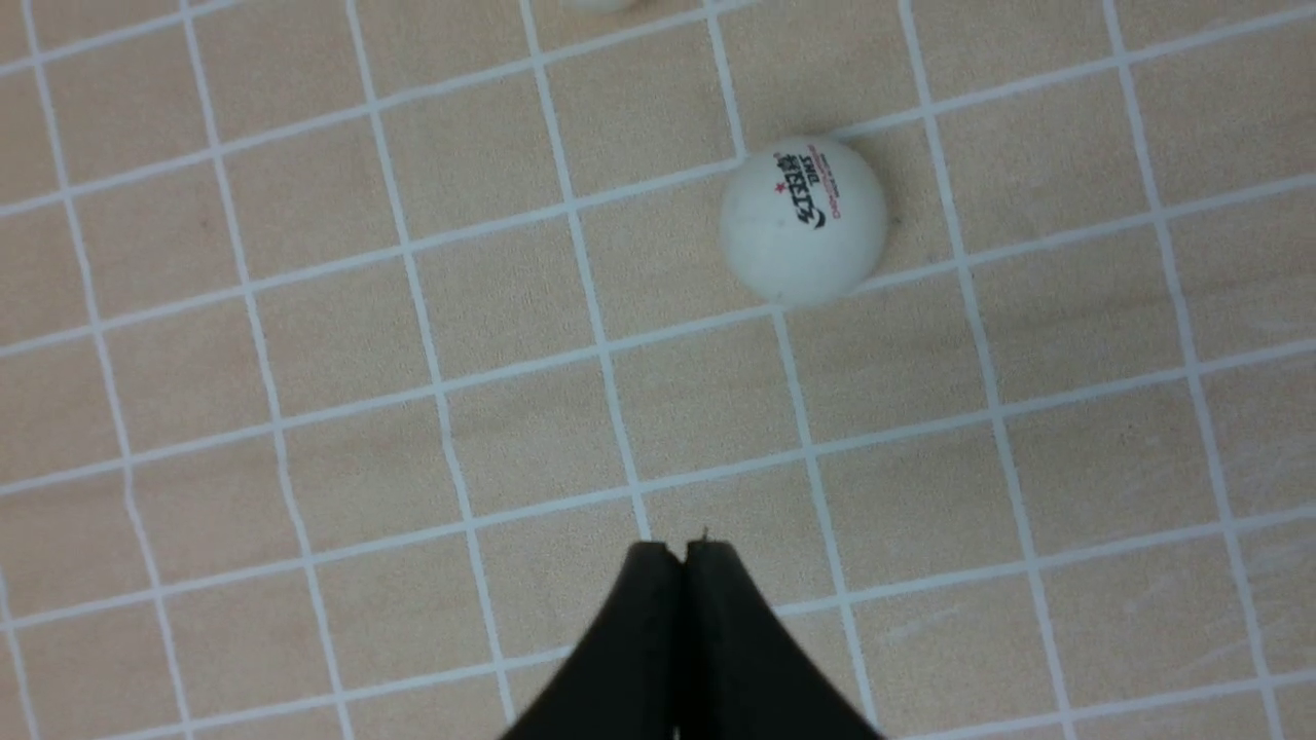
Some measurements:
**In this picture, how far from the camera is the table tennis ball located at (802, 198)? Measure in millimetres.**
around 204 mm

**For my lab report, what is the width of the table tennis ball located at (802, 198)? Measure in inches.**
around 1.5 in

